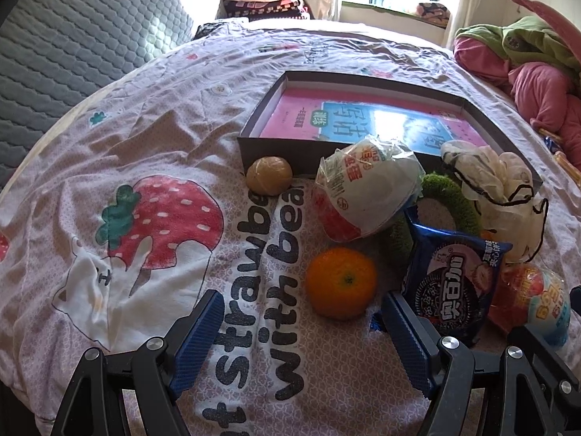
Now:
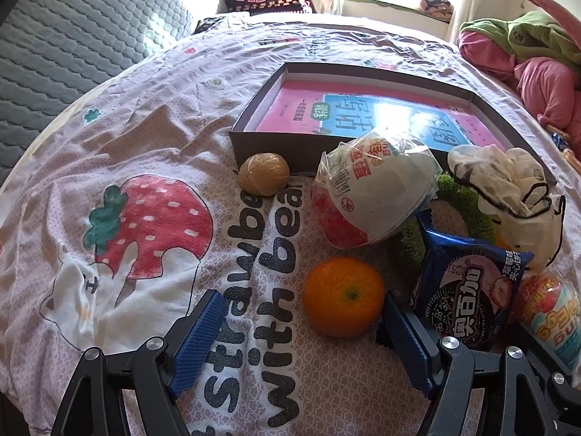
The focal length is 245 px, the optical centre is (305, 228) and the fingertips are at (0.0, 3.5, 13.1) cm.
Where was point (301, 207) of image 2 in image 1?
[303, 205]
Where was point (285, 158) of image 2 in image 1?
[288, 162]
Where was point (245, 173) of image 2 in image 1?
[253, 174]
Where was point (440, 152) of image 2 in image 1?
[430, 156]
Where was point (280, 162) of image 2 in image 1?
[284, 165]
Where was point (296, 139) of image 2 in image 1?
[297, 144]
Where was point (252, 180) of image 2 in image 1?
[259, 180]
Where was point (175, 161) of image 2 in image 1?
[183, 163]
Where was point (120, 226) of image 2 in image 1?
[134, 222]
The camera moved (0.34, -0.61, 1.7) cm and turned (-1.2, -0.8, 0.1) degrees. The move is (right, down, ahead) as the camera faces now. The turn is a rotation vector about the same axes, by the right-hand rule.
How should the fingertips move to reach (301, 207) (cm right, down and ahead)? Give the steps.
Same point in image 1: (303, 205)
Lens distortion: small
Without the rotation = (303, 205) rotated by (1.2, 0.8, -0.1) degrees = (306, 200)
Disparity in y = 200 - 207 = -7 px, too small to triangulate
Estimated depth ≈ 15.0 cm
Right of the camera = (x - centre x) * depth / focal length = (301 - 305) * 15.0 / 245 = -0.2 cm
Down from the camera = (y - centre y) * depth / focal length = (207 - 228) * 15.0 / 245 = -1.3 cm
Offset = (right, down, depth) - fingertips = (-0.2, -1.3, 15.0) - (0.0, 3.5, 13.1) = (-0.2, -4.8, 1.9) cm
Would the fingertips close on that exact spot? no
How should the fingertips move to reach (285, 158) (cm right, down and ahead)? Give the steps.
Same point in image 1: (288, 162)
Lens distortion: small
Without the rotation = (288, 162) rotated by (1.2, 0.8, -0.1) degrees = (291, 157)
Disparity in x = 291 - 285 = 6 px, too small to triangulate
Estimated depth ≈ 16.5 cm
Right of the camera = (x - centre x) * depth / focal length = (285 - 305) * 16.5 / 245 = -1.3 cm
Down from the camera = (y - centre y) * depth / focal length = (158 - 228) * 16.5 / 245 = -4.7 cm
Offset = (right, down, depth) - fingertips = (-1.3, -4.7, 16.5) - (0.0, 3.5, 13.1) = (-1.3, -8.2, 3.4) cm
Would the fingertips close on that exact spot? no
